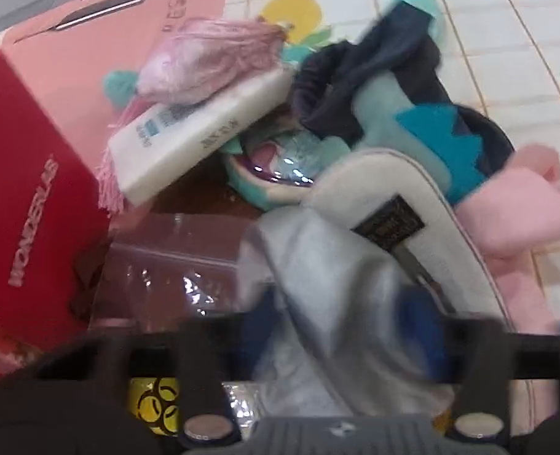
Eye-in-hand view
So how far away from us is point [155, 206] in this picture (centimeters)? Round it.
25 cm
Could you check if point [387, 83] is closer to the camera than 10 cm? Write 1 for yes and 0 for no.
0
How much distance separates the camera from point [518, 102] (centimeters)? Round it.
23 cm
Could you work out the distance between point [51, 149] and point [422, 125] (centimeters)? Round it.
18 cm
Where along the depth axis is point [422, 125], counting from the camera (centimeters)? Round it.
17 cm
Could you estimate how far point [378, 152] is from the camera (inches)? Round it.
7 in
